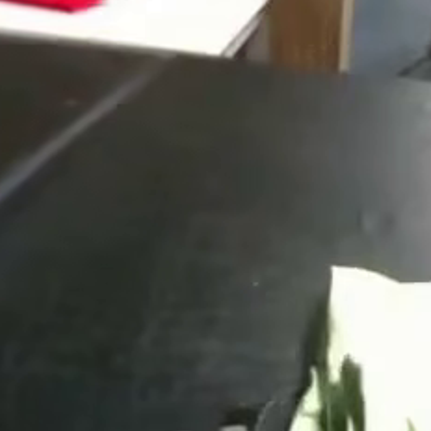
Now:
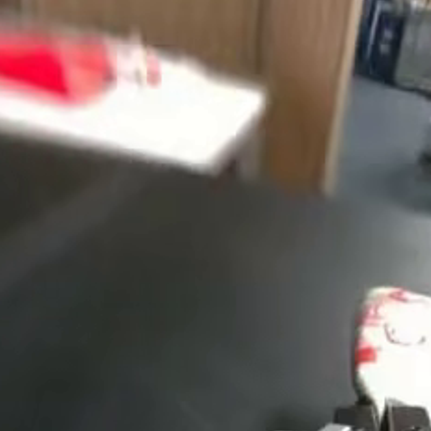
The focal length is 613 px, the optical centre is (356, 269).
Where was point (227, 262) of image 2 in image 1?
[255, 142]
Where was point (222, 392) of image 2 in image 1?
[269, 256]
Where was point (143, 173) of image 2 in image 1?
[156, 67]
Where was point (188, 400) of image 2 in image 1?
[237, 265]
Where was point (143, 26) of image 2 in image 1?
out of view
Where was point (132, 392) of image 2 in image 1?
[182, 262]
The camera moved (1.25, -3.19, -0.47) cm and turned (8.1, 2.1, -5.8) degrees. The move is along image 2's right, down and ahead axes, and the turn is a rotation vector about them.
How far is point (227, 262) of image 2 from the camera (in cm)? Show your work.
Match in image 1: (255, 142)
Lens distortion: small
Without the rotation = (255, 142) rotated by (-8.1, -2.1, 5.8) degrees = (243, 219)
Disparity in y = 219 - 262 = -43 px
Pixels from centre = 219 - 269 = -50 px
Depth = (focal length * move down - pixels from centre * move ahead) / disparity = (613 * (-3.19) - (-50) * (-0.47)) / (-43) = (-1955.47 - 23.5) / (-43) = -1978.97 / (-43) = 46.0 cm
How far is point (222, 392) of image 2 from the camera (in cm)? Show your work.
Match in image 1: (269, 256)
Lens distortion: small
Without the rotation = (269, 256) rotated by (-8.1, -2.1, 5.8) degrees = (243, 333)
Disparity in y = 333 - 392 = -59 px
Pixels from centre = 333 - 269 = 64 px
Depth = (focal length * move down - pixels from centre * move ahead) / disparity = (613 * (-3.19) - 64 * (-0.47)) / (-59) = (-1955.47 - (-30.08)) / (-59) = -1925.39 / (-59) = 32.6 cm
